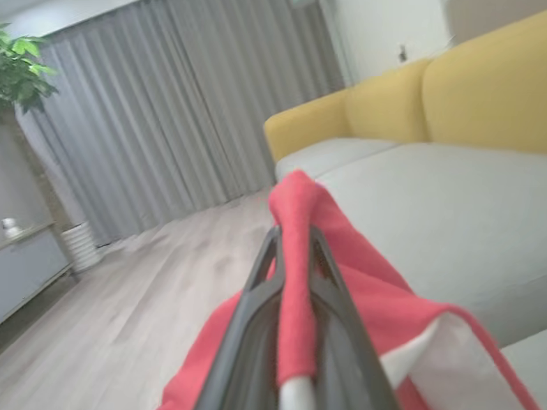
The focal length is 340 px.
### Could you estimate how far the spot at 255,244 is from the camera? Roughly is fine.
202 cm

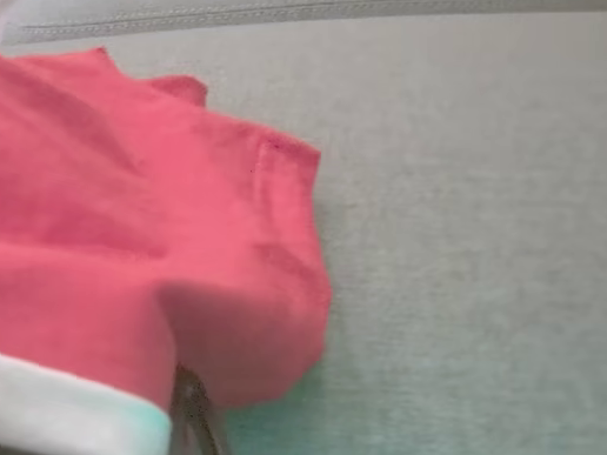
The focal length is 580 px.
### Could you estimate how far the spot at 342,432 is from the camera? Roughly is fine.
12 cm

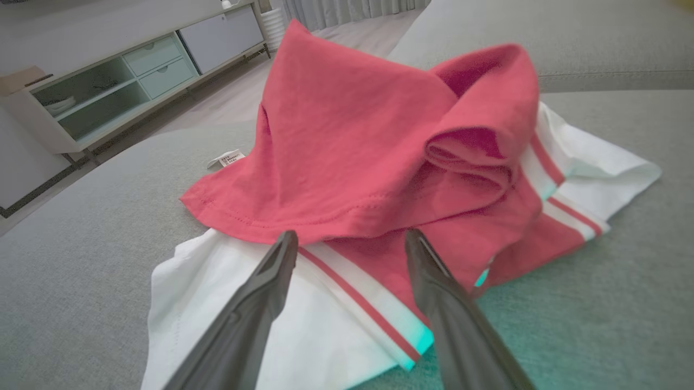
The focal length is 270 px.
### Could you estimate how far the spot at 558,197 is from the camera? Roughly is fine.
14 cm

